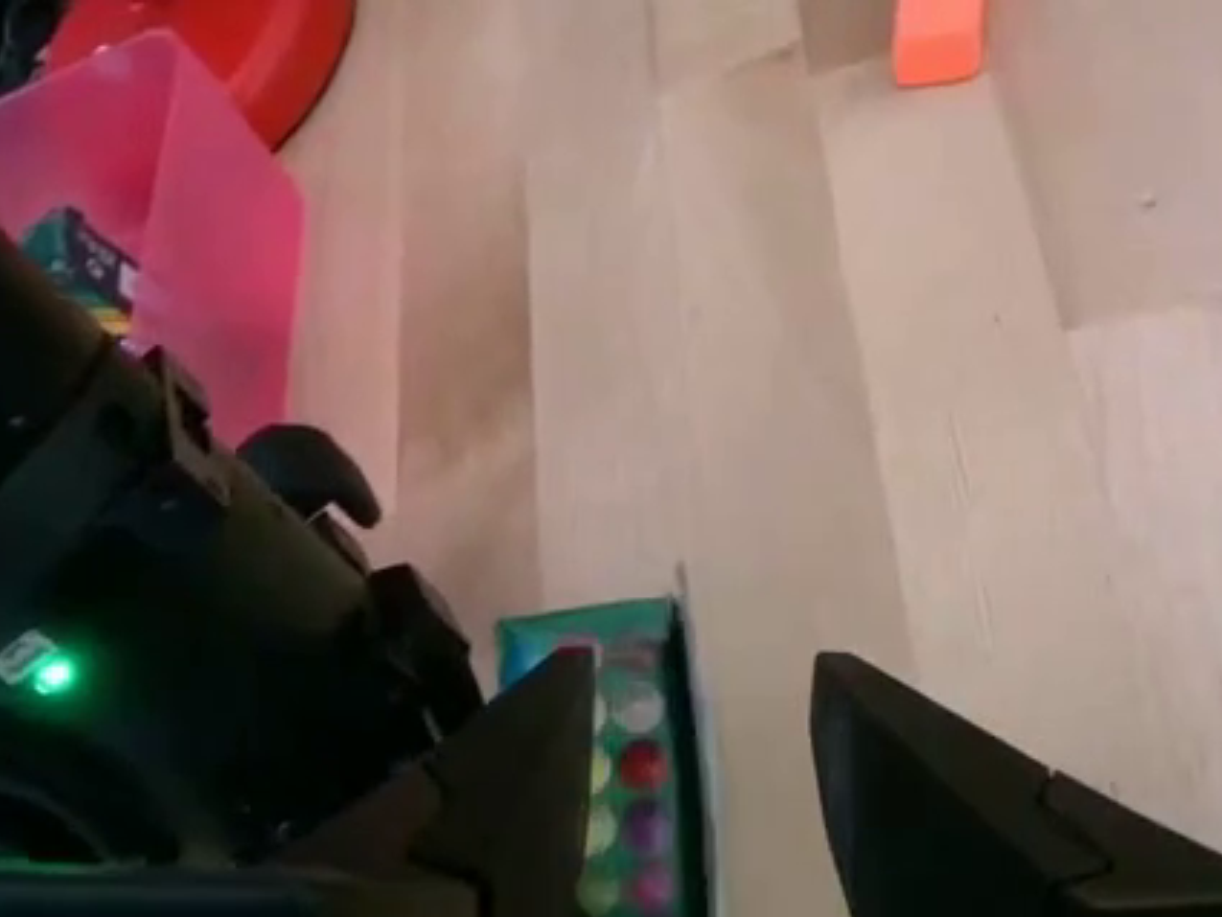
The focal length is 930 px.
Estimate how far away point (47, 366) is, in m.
0.11
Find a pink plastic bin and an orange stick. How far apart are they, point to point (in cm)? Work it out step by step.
Pink plastic bin: pixel (122, 142), depth ≈ 32.1 cm
Orange stick: pixel (933, 70), depth ≈ 25.3 cm
Gap in the image plane ≈ 25.9 cm
Depth gap = 32.1 − 25.3 = 6.8 cm
Straight-line distance = √(gap in the image plane² + depth gap²) = √(25.9² + 6.8²) = 26.8 cm
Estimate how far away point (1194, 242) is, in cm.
21.5
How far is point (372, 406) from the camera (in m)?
0.30
